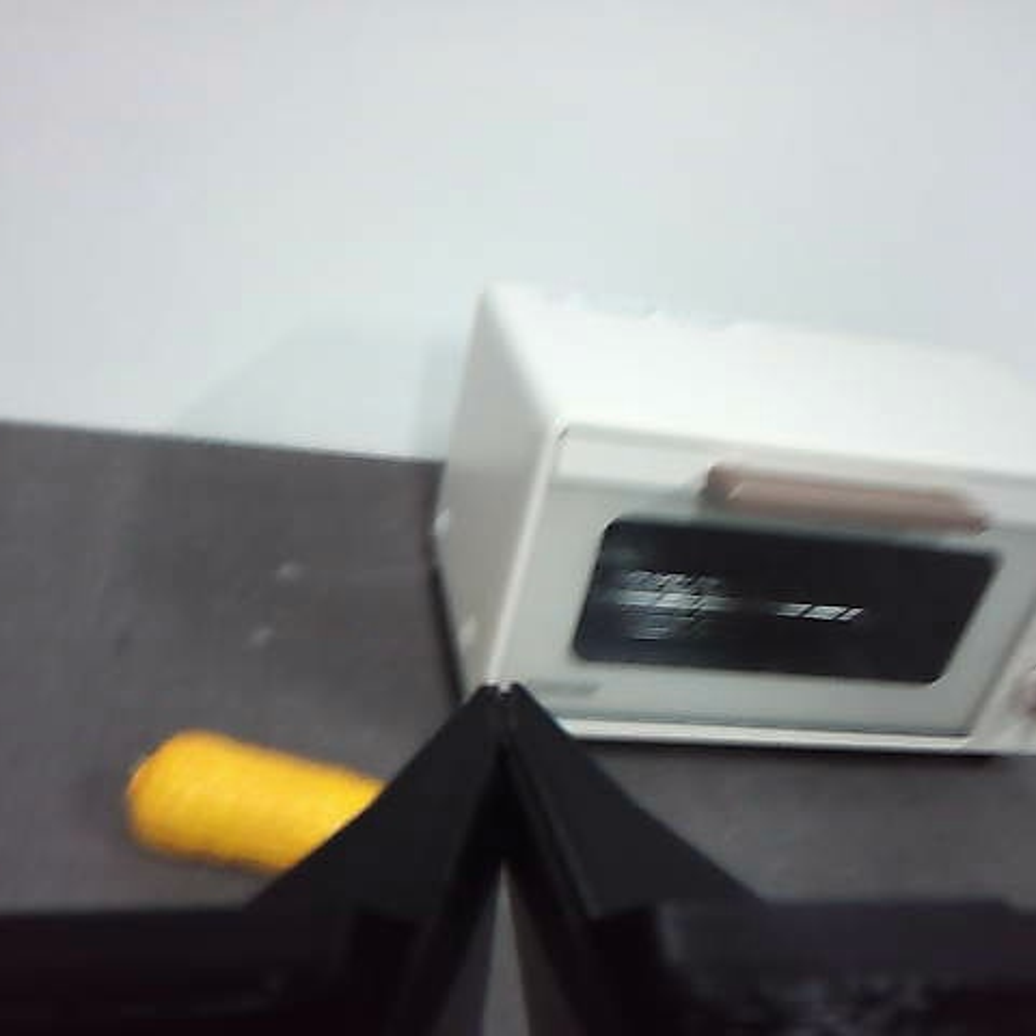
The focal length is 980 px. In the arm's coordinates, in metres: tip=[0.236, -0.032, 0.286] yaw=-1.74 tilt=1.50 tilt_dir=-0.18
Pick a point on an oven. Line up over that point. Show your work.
Oven: pixel (527, 519)
Where the gripper would land: below the image
Gap right in the image: about 0.034 m
Gap up in the image: about 0.316 m
Image right, in the arm's axes = (cos(yaw), sin(yaw)) = (cos(-1.74), sin(-1.74)) = (-0.168, -0.986)
Image up, in the arm's axes = (-sin(yaw), cos(yaw)) = (0.986, -0.168)
Move = gap right * image right + gap up * image up = 0.034 * (-0.168, -0.986) + 0.316 * (0.986, -0.168) = (0.306, -0.087) m
Goal = tip + move = (0.236, -0.032) + (0.306, -0.087) = (0.542, -0.119) m
Length of the move = sqrt(0.306^2 + (-0.087)^2) = 0.318 m
Lined up before the move (within 0.02 m)? 0.318 >= 0.02, so no
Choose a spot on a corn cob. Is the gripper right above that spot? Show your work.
Corn cob: pixel (234, 797)
Where the gripper would land: below the image
Gap right in the image: about -0.071 m
Gap up in the image: about 0.235 m
Image right, in the arm's axes = (cos(yaw), sin(yaw)) = (cos(-1.74), sin(-1.74)) = (-0.168, -0.986)
Image up, in the arm's axes = (-sin(yaw), cos(yaw)) = (0.986, -0.168)
Move = gap right * image right + gap up * image up = -0.071 * (-0.168, -0.986) + 0.235 * (0.986, -0.168) = (0.244, 0.031) m
Goal = tip + move = (0.236, -0.032) + (0.244, 0.031) = (0.480, -0.001) m
Length of the move = sqrt(0.244^2 + 0.031^2) = 0.246 m
Lined up (within 0.02 m)? 0.246 >= 0.02, so no
